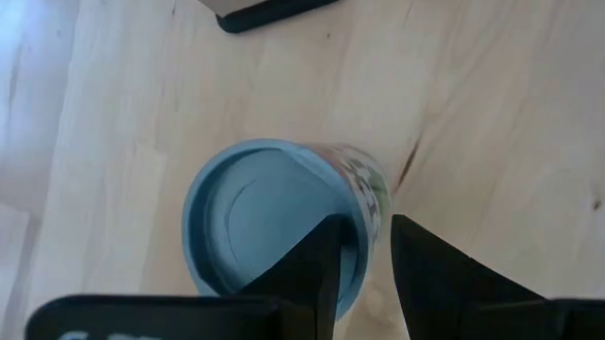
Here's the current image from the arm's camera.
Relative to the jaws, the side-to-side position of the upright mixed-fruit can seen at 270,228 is 3.1 cm left.
